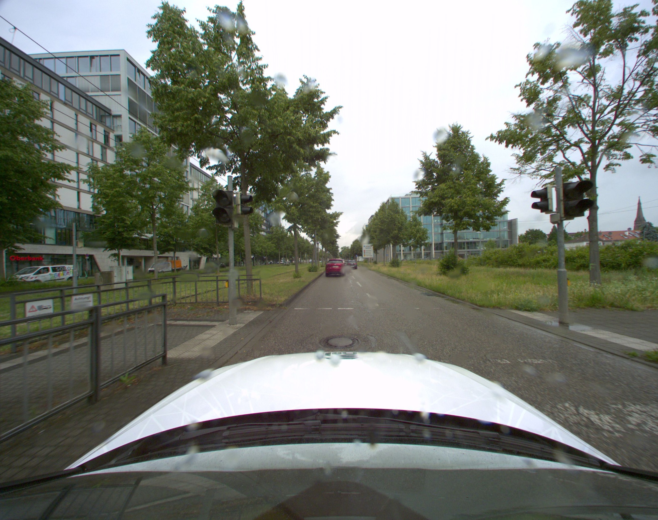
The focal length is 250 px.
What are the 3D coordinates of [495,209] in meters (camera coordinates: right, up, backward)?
(10.99, 3.27, -16.69)

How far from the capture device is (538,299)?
24.2 feet

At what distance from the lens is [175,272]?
128 ft

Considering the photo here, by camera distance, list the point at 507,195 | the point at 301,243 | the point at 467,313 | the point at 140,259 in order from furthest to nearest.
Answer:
1. the point at 301,243
2. the point at 140,259
3. the point at 507,195
4. the point at 467,313

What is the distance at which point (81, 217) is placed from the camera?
3811cm

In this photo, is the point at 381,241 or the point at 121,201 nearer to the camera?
the point at 121,201

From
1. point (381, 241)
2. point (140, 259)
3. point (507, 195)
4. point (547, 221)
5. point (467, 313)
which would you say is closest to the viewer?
point (547, 221)

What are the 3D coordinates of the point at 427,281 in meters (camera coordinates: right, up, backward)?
(5.23, -1.28, -13.78)

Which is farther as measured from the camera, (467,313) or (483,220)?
(483,220)

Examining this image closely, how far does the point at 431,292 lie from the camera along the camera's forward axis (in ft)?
38.6

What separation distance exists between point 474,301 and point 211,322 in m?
7.93

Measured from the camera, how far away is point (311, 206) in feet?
55.3

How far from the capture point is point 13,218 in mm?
11283

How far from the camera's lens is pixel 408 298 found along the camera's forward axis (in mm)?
9519

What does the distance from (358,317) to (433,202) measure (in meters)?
13.4

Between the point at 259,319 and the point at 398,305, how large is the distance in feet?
14.6

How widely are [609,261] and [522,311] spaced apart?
16.4 m

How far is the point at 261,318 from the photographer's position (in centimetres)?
641

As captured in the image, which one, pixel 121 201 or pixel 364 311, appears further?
pixel 121 201

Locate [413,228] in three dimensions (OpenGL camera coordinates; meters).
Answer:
(9.04, 3.39, -27.94)

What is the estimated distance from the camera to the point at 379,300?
9.21m

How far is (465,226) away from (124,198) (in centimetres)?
2238

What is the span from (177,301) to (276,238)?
158ft
